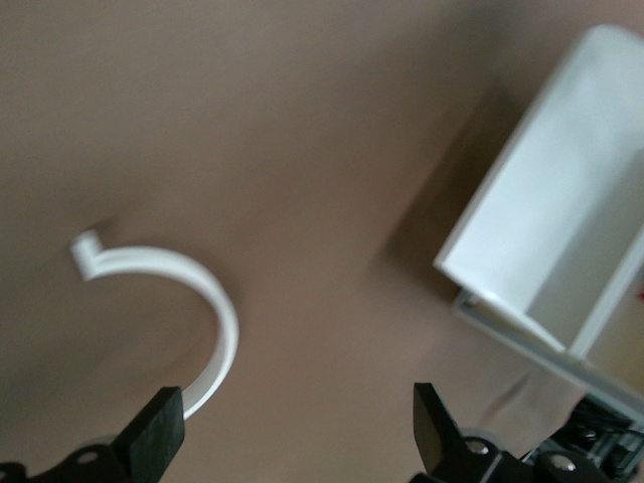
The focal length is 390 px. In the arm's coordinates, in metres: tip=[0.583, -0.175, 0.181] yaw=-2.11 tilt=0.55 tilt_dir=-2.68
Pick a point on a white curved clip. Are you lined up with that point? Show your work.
White curved clip: at (219, 303)
Going straight down, the gripper lands at: (205, 247)
Offset right in the image ≈ 0.003 m
Offset up in the image ≈ -0.048 m
Image right, in the arm's axes = (cos(yaw), sin(yaw)) = (cos(-2.11), sin(-2.11)) = (-0.513, -0.858)
Image up, in the arm's axes = (-sin(yaw), cos(yaw)) = (0.858, -0.513)
Move = offset right × image right + offset up × image up = 0.003 × (-0.513, -0.858) + (-0.048) × (0.858, -0.513) = (-0.043, 0.022) m
Goal = tip + move = (0.583, -0.175) + (-0.043, 0.022) = (0.540, -0.153) m
Length of the move = √((-0.043)² + 0.022²) = 0.048 m
Lined up (within 0.02 m)? 0.048 ≥ 0.02, so no
